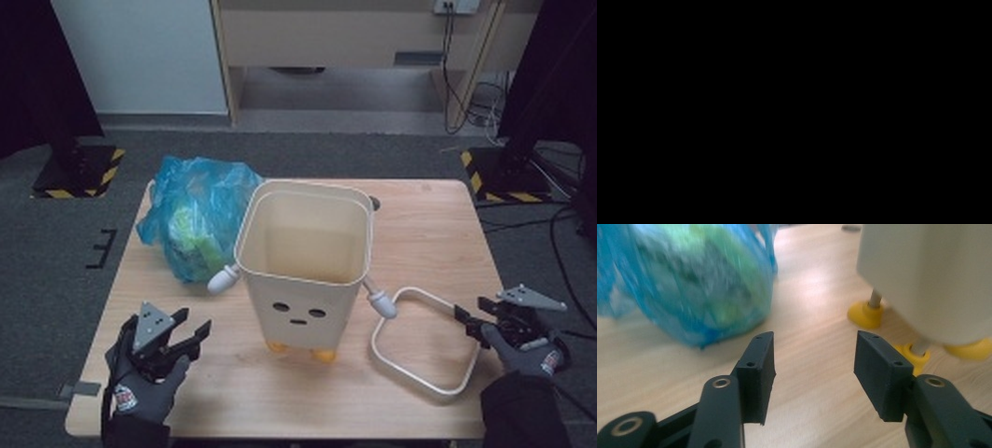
> For this photo, is the bag at (695, 285) or point (637, 353) closer to the camera?
the bag at (695, 285)
> Point (777, 413): less than 100 millimetres from camera? (yes/no)
no
> please estimate depth for point (708, 291)
No need to be exact.
197 millimetres
> What's the depth to point (810, 248)? No need to be exact.
425 millimetres
